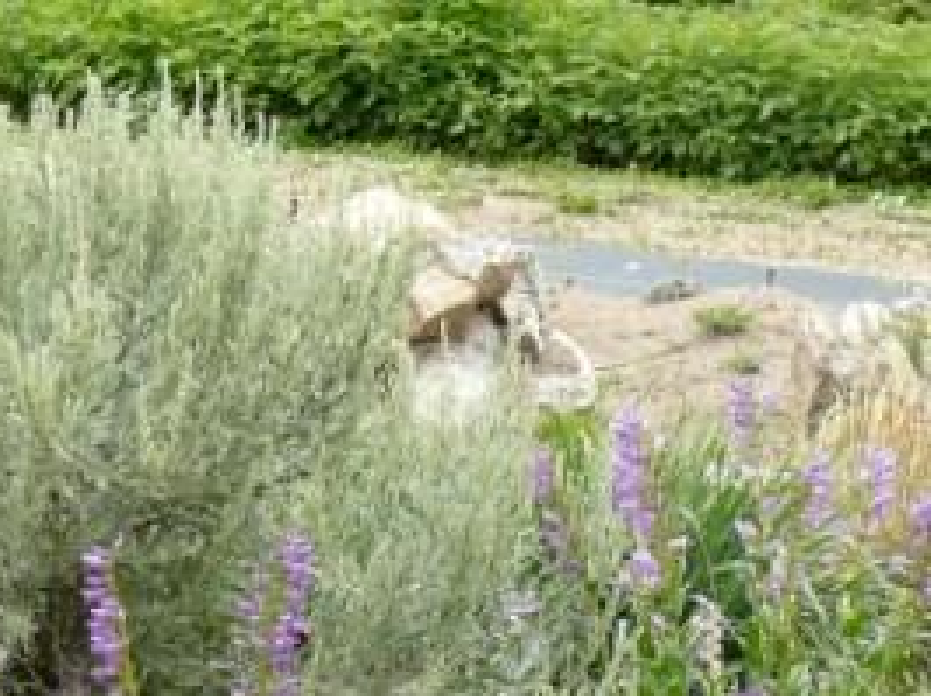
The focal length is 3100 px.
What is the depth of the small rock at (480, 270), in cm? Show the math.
Edge pixels: (437, 254), (533, 254)
True span ~ 34.0 cm
Apparent span = 533 - 437 = 96 px
Distance from the camera = focal length * true span / apparent span = 3100 * 34.0 / 96 = 1097.9 cm
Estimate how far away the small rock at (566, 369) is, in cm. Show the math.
Edge pixels: (560, 329), (560, 410)
True span ~ 29.6 cm
Apparent span = 410 - 329 = 81 px
Distance from the camera = focal length * true span / apparent span = 3100 * 29.6 / 81 = 1132.8 cm
